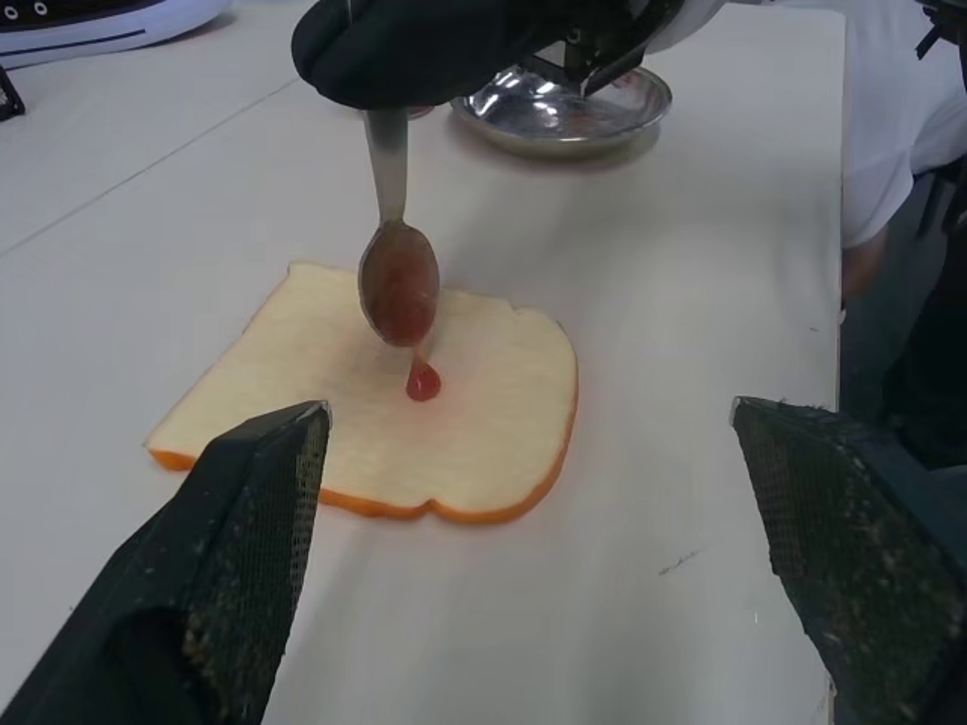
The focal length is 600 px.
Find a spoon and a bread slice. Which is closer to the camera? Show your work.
Spoon: pixel (398, 280), depth ≈ 17.6 cm
Bread slice: pixel (484, 410), depth ≈ 20.7 cm
Compare the depths: 17.6 < 20.7
Answer: spoon
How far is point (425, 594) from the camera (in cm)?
16.7
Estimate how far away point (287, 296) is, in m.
0.252
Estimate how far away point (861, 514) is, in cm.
6.8
